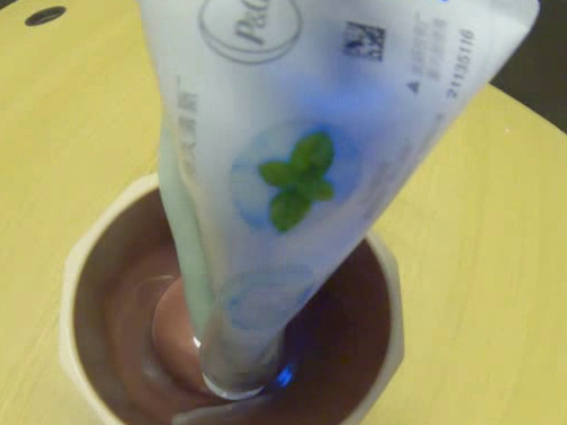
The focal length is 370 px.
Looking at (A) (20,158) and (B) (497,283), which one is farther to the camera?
(B) (497,283)

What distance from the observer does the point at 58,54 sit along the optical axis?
266mm

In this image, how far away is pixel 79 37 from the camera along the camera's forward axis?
0.28 metres

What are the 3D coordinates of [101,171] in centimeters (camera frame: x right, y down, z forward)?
(-11.1, -3.2, 20.4)

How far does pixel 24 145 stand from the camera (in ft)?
0.68

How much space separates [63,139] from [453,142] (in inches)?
12.07

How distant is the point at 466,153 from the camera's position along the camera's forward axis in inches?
11.30

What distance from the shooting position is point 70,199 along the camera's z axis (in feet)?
0.62

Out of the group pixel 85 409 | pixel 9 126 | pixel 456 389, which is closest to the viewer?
pixel 85 409

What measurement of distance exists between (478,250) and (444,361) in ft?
0.31

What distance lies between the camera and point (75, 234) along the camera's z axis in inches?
7.03

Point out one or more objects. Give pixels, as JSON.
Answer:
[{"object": "toothpaste", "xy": [300, 133]}, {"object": "cup", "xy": [96, 382]}]

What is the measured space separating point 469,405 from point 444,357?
45 millimetres

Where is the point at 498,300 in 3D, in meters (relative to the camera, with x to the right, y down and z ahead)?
(0.158, 0.065, 0.222)

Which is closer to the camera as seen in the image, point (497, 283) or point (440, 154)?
point (497, 283)

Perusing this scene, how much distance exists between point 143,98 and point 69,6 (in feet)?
0.88

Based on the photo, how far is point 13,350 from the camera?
136 mm

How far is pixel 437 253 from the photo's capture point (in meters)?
0.23
